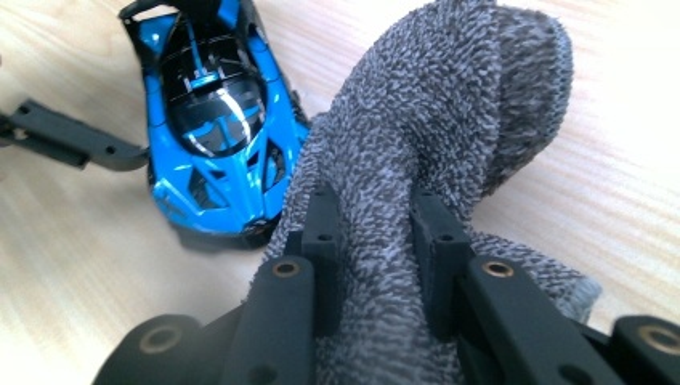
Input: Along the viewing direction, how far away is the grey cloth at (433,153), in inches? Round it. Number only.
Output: 3
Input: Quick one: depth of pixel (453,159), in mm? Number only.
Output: 85
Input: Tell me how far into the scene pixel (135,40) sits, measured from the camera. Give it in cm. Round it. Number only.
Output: 17
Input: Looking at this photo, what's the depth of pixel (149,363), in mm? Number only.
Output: 50
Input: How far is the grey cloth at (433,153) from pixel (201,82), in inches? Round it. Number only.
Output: 4
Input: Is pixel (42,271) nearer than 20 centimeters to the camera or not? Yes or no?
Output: Yes.
